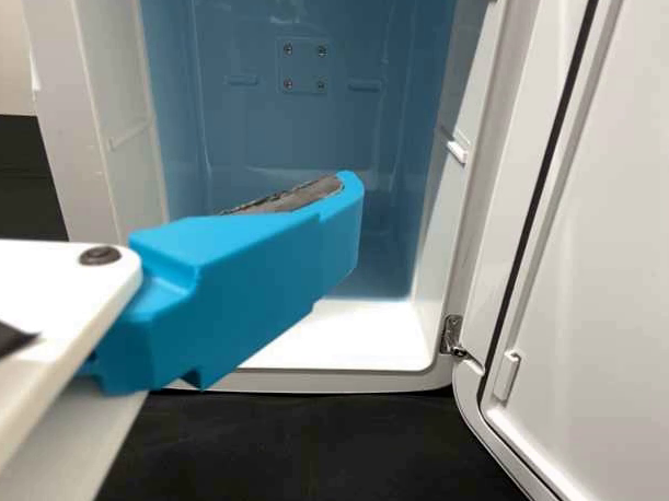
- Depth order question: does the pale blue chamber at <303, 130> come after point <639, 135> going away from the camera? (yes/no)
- yes
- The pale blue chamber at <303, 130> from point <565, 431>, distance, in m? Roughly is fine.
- roughly 0.33 metres
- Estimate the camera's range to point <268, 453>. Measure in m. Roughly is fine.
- roughly 0.32 metres
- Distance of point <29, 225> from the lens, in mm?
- roughly 567 millimetres
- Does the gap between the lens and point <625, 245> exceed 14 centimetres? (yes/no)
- yes
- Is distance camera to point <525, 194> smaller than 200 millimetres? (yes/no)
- no
